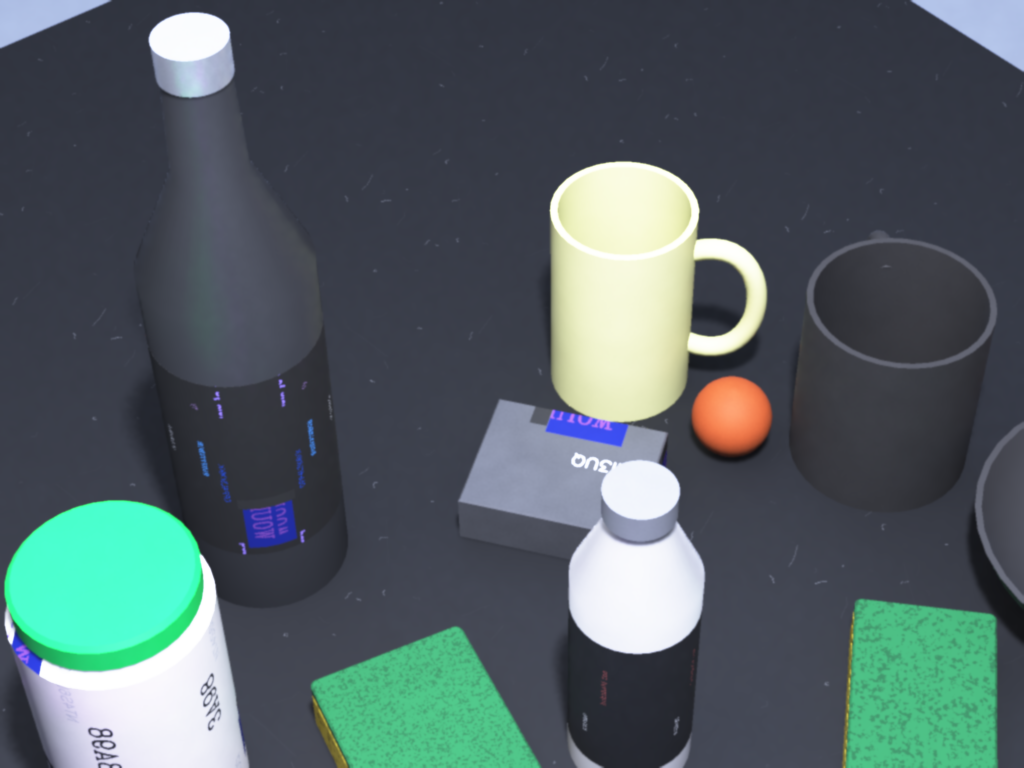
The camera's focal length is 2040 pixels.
1. How much distance lies between the ball at (x=731, y=416) and the bottle at (x=634, y=627), point to point?
1) 11 centimeters
2) 22 centimeters
2)
2. Compared with the spot at (x=217, y=620), is the ball at (x=731, y=416) farther from the camera?
1) Yes
2) No
1)
3. Please tell me whether the box at (x=546, y=476) or the bottle at (x=634, y=627) is farther from the camera.
1) the bottle
2) the box
2)
4. I'd like the distance from the camera to the mug at (x=633, y=298).
1) 98 centimeters
2) 68 centimeters
1)
5. nearer the camera? the spot at (x=535, y=12) or the spot at (x=960, y=347)
1) the spot at (x=960, y=347)
2) the spot at (x=535, y=12)
1)
6. How far does the spot at (x=295, y=375) lie from the point of view of this shot?
1) 296 centimeters
2) 86 centimeters
3) 160 centimeters
2)
